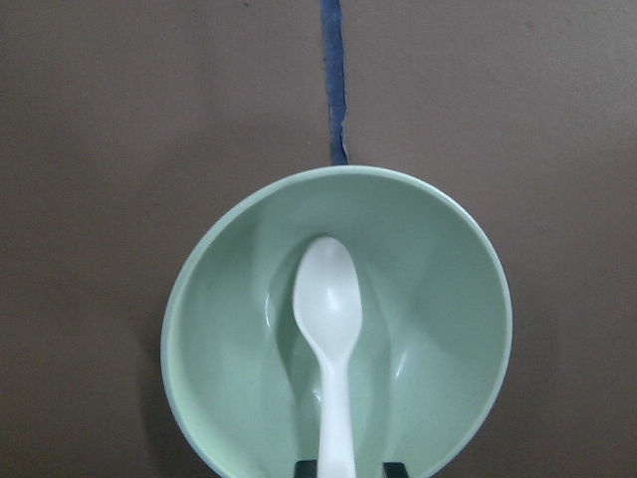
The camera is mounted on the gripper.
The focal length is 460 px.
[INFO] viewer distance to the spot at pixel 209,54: 0.201 meters
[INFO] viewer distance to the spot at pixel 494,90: 0.229 meters
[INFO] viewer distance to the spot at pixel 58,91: 0.192 meters
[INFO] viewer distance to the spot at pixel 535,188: 0.240 meters
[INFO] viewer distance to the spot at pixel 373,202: 0.195 meters
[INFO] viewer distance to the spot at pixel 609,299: 0.258 meters
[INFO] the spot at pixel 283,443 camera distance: 0.210 meters
